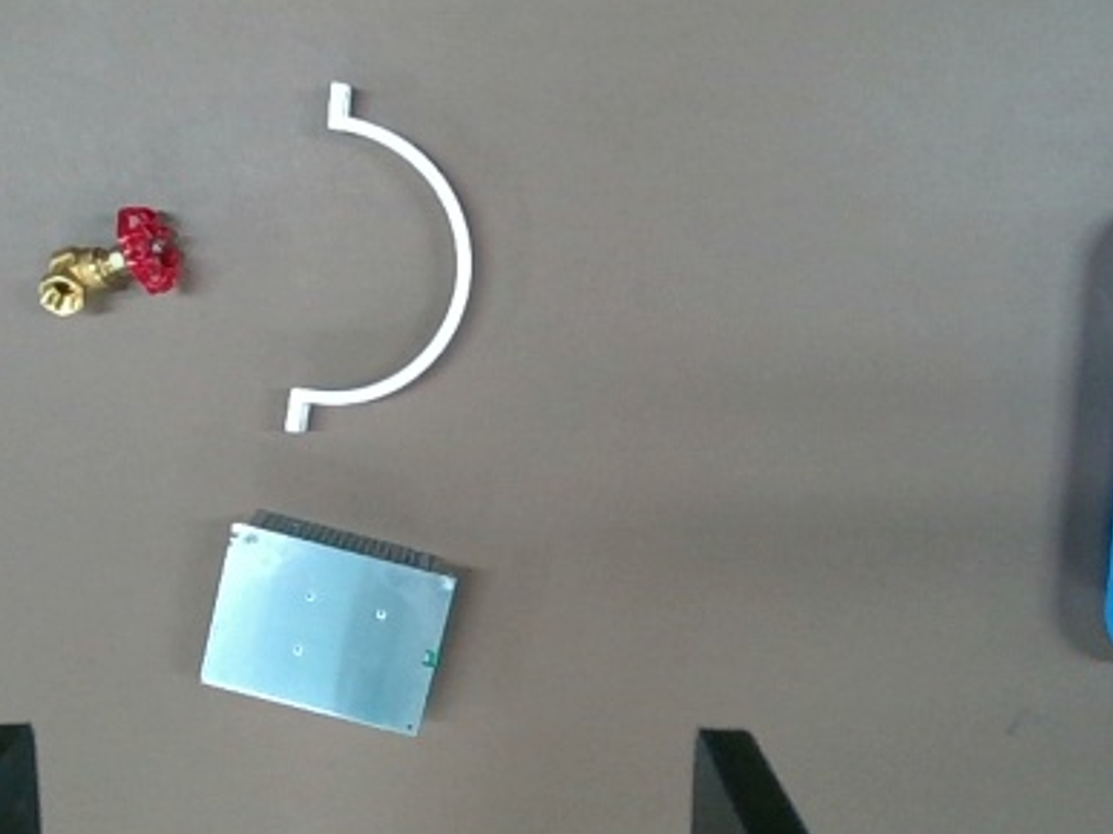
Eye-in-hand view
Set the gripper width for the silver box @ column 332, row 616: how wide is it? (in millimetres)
About 129 millimetres.
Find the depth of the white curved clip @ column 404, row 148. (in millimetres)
About 616 millimetres.
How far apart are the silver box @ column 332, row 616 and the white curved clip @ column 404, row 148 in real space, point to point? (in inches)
About 10.5 inches.
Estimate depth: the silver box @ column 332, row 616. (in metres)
About 0.633 metres.
